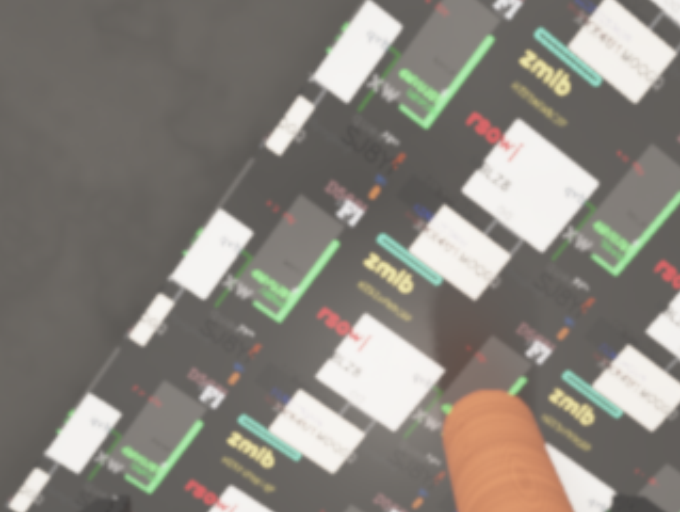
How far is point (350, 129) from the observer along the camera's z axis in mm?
229

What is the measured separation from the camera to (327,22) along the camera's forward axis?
0.778 feet

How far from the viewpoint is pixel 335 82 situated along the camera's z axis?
8.90 inches

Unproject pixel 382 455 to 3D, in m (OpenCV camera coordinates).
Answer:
(0.011, 0.052, 0.248)

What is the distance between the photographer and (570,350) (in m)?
0.241

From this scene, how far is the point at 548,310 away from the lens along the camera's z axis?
23.8cm

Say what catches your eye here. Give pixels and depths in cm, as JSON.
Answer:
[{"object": "book", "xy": [527, 244], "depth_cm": 23.4}]

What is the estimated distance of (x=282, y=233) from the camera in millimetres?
235

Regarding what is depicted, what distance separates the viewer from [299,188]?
0.232m

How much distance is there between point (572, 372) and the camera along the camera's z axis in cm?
24.2

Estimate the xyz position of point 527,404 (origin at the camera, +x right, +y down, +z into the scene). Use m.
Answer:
(0.048, 0.038, 0.244)
